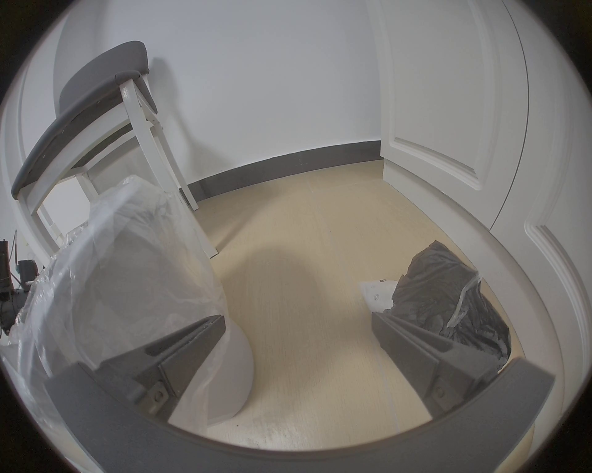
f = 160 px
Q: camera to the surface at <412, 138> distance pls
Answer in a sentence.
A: The surface at <412, 138> lies at roughly 28.9 centimetres from the camera.
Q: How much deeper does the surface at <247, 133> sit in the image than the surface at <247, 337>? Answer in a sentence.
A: The front-to-back separation from the surface at <247, 337> back to the surface at <247, 133> is 32.6 centimetres.
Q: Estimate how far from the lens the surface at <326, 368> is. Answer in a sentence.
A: The depth of the surface at <326, 368> is 17.4 centimetres.
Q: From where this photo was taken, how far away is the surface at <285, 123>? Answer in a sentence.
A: The surface at <285, 123> lies at roughly 54.2 centimetres from the camera.
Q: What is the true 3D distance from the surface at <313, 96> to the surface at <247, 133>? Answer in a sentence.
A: The Euclidean distance from the surface at <313, 96> to the surface at <247, 133> measures 29.4 centimetres.
